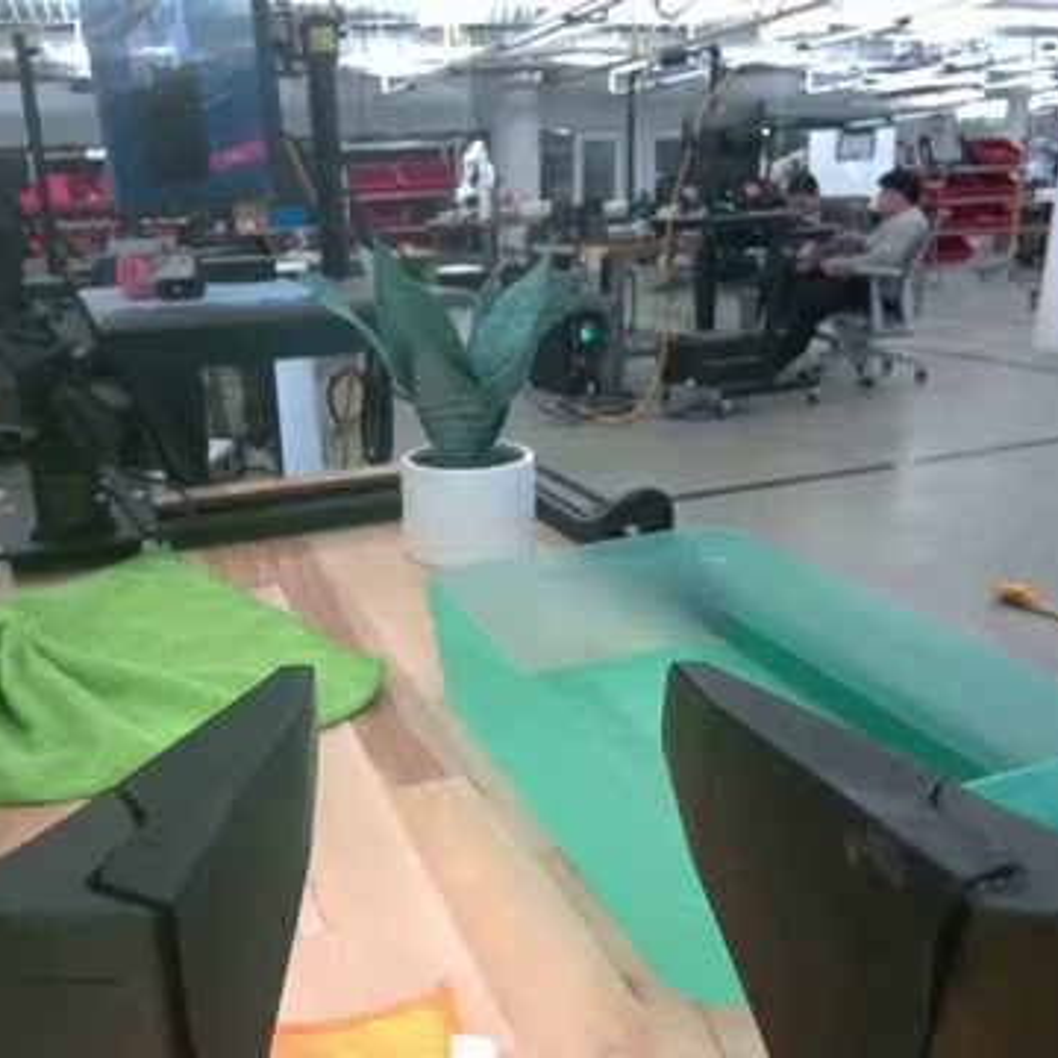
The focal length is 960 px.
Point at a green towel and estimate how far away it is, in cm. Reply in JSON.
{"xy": [1, 709], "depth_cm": 50.4}
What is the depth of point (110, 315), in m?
1.097
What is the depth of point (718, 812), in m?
0.095
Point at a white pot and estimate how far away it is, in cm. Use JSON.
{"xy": [465, 504], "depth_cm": 66.9}
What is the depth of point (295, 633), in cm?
57.9
